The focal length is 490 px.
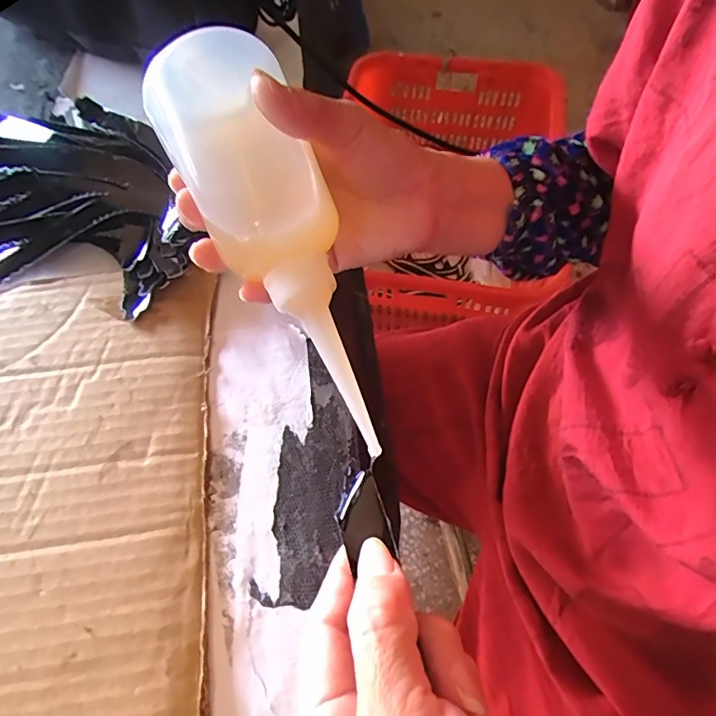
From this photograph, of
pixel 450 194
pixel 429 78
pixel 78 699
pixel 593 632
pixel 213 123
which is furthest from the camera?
pixel 429 78

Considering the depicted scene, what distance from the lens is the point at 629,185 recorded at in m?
0.295

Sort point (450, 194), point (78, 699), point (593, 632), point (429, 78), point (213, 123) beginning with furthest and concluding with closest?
1. point (429, 78)
2. point (593, 632)
3. point (450, 194)
4. point (213, 123)
5. point (78, 699)

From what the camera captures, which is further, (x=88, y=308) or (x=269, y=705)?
(x=88, y=308)

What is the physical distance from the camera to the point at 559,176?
11.67 inches

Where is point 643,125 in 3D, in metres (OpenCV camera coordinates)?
(0.155, -0.126, 0.268)

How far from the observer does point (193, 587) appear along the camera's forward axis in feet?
0.748

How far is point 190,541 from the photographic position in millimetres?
238

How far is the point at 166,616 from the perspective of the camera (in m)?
0.221

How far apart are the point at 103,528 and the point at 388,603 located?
0.161 metres

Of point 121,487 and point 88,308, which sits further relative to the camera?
point 88,308

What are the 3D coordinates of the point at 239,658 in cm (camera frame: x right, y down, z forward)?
(-5.2, 13.3, 21.8)

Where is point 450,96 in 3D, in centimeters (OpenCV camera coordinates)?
(22.9, -64.6, 121.8)

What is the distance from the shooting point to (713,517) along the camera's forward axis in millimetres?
233

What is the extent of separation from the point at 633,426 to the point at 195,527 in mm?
257

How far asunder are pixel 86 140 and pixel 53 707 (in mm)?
348

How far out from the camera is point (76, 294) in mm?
317

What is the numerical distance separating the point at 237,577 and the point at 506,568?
0.213 meters

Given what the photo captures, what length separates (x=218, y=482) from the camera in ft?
0.844

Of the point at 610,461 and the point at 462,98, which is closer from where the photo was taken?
the point at 610,461

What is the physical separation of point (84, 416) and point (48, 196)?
176 mm

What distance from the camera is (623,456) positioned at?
287mm

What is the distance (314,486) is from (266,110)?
0.577 ft
